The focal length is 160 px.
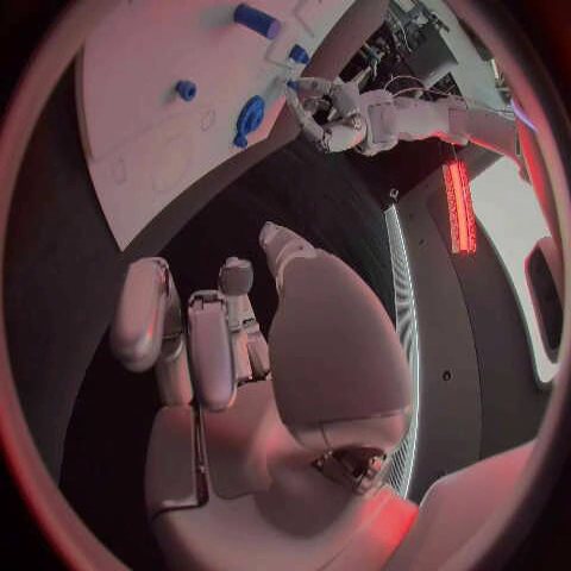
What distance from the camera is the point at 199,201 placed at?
294mm

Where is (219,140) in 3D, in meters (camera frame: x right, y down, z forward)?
(-0.098, -0.180, 0.201)

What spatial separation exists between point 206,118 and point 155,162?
0.251 ft

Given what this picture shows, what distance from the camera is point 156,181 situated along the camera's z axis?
13.6 centimetres

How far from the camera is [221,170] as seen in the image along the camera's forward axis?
302mm

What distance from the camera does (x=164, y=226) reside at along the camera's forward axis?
9.09 inches

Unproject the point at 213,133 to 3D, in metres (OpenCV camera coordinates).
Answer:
(-0.097, -0.170, 0.176)

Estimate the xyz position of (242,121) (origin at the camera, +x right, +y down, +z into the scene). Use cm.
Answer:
(-6.4, -20.7, 20.0)

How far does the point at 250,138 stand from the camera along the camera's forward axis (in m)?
0.293

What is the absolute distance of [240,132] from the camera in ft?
0.713

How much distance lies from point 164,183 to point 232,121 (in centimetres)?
12.8

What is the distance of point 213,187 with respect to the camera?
317 millimetres

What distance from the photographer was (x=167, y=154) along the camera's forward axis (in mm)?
126

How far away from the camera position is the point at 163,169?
0.136 m
